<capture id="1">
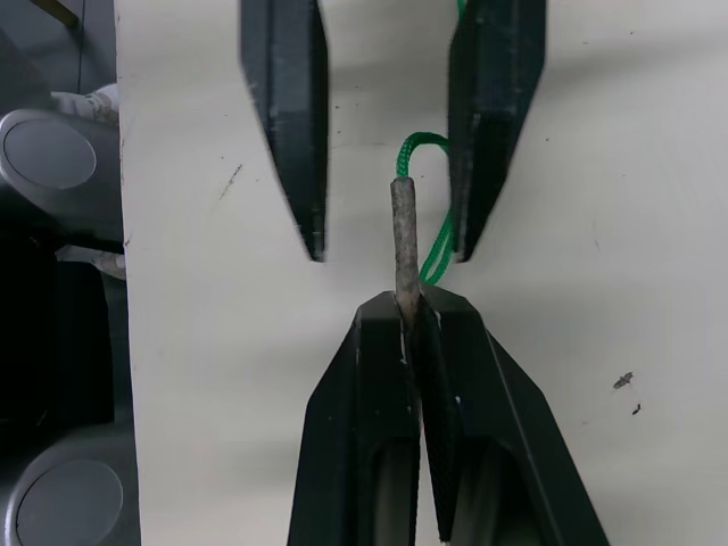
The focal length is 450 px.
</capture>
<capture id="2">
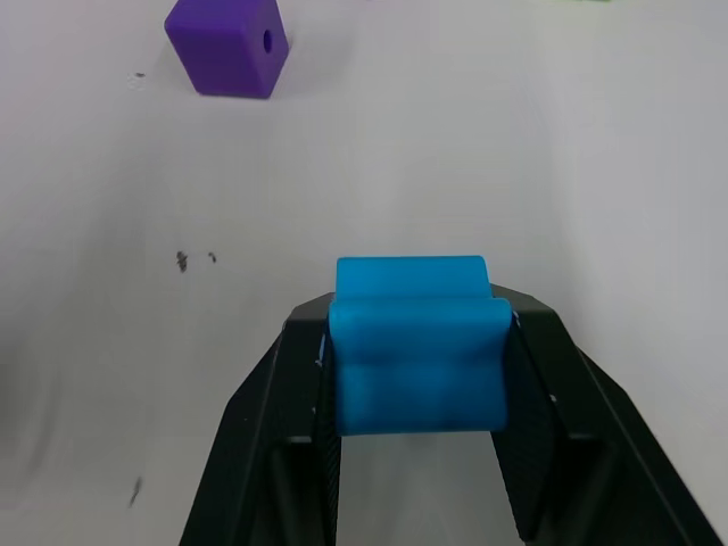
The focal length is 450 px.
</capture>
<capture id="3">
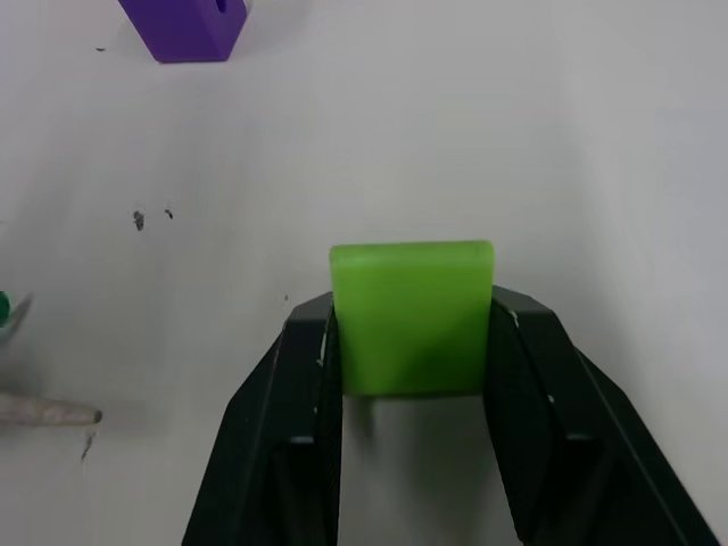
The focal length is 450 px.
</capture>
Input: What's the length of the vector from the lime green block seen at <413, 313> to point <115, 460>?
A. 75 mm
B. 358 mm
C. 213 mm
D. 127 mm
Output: A.
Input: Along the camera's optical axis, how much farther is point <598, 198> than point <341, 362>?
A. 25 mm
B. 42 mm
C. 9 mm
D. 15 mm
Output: A.
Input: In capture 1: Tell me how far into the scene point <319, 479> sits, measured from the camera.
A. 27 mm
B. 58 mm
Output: B.
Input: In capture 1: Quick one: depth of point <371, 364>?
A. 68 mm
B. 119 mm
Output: A.
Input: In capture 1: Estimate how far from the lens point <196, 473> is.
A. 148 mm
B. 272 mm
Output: A.
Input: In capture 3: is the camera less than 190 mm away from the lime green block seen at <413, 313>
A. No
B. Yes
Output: B.
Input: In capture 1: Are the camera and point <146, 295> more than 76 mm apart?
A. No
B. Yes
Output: B.
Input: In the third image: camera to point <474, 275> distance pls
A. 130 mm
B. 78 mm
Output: B.
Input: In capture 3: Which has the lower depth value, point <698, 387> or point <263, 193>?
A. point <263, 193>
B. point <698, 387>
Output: B.
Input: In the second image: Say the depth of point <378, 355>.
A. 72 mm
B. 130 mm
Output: A.
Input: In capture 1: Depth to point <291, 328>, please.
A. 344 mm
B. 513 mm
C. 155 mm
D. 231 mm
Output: C.
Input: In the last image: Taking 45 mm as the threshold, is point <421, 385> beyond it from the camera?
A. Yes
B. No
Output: A.
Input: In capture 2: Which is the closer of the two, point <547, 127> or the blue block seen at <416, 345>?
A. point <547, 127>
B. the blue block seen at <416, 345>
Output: B.
